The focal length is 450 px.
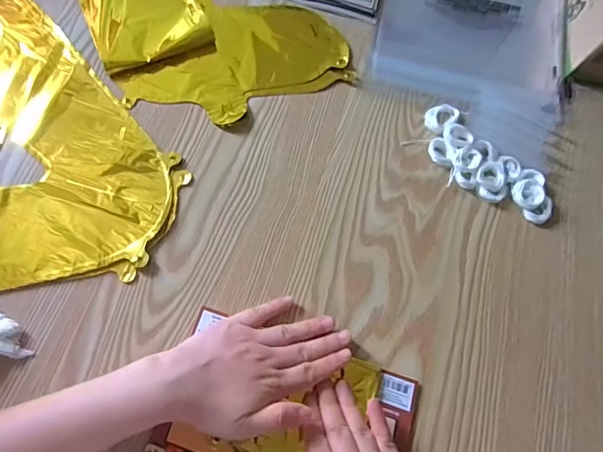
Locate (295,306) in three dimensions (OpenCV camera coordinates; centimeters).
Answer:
(-0.8, 7.1, 40.3)

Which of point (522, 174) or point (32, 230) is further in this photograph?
point (522, 174)

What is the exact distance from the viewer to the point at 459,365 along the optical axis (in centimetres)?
40.8

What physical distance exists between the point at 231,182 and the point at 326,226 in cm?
10.3

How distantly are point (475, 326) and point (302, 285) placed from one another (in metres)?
0.155

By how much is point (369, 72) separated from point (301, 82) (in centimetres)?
7.9

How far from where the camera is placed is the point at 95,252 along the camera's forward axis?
15.40 inches

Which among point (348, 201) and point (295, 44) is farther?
point (295, 44)

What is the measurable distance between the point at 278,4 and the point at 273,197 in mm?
254

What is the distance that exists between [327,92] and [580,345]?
1.102 ft

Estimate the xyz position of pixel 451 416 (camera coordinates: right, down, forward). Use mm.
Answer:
(120, 157, 392)

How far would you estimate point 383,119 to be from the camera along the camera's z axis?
49.0 centimetres

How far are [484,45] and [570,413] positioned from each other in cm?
39.3

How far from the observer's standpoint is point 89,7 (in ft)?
1.608

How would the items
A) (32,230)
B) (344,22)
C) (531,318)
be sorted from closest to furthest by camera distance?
(32,230), (531,318), (344,22)

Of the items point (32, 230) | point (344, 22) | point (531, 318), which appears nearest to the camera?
point (32, 230)

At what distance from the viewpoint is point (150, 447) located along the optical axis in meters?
0.341

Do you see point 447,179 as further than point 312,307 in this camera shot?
Yes

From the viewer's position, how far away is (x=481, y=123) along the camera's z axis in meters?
0.502

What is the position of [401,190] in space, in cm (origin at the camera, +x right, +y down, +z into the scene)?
(9.7, -3.6, 46.3)

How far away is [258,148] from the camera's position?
1.502 feet

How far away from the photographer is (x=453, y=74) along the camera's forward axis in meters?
0.531

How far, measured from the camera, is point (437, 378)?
40.0cm
